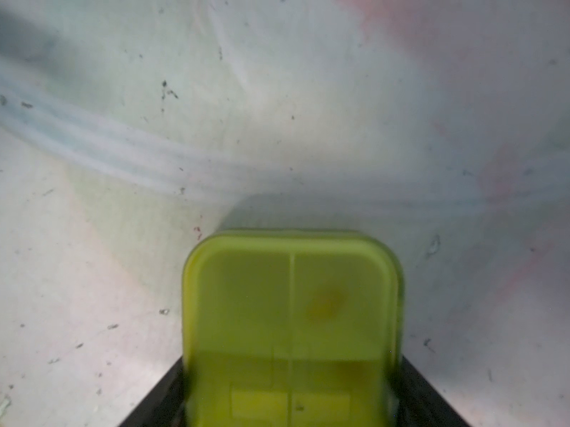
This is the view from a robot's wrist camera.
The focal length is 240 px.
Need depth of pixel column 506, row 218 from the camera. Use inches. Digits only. 3.6
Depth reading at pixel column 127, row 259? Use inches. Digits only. 3.7
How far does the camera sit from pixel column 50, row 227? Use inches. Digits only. 3.7
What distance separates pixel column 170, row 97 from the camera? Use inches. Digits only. 3.5
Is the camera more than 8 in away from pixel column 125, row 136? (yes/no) no
